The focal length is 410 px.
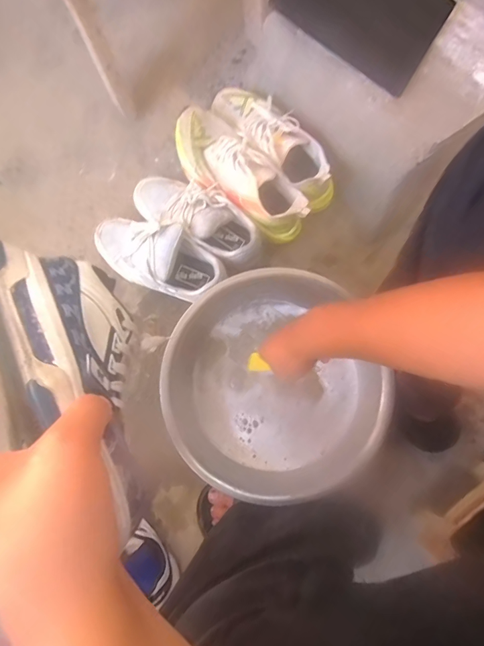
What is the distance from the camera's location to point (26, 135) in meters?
0.837

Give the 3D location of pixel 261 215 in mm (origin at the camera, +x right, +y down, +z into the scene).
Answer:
(34, -190, 719)

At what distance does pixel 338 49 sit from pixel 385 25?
123mm

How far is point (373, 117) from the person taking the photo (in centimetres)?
65.5

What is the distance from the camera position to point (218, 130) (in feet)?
2.440

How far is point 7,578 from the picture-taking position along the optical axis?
6.61 inches

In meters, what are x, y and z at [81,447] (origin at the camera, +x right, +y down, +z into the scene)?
(-0.077, 0.060, 0.195)

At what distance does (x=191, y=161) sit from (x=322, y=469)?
1.921 ft

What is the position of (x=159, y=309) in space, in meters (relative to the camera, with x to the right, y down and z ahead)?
(-0.153, -0.024, 0.757)

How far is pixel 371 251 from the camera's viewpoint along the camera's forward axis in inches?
31.69

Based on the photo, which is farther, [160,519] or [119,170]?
[119,170]

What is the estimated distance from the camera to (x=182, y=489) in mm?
729

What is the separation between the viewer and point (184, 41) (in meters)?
0.819

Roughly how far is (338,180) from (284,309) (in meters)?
0.265

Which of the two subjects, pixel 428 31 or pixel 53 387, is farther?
pixel 428 31

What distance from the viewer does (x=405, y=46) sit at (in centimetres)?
71.3

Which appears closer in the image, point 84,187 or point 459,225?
point 459,225

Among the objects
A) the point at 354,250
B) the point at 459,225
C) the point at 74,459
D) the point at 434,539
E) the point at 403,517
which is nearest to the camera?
the point at 74,459

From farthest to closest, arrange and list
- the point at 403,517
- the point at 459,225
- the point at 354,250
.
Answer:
the point at 354,250 → the point at 403,517 → the point at 459,225

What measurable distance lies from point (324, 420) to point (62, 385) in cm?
54.5

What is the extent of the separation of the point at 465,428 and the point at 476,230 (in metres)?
0.443

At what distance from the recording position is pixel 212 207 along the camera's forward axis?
2.304 ft

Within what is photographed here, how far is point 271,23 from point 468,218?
59.2cm
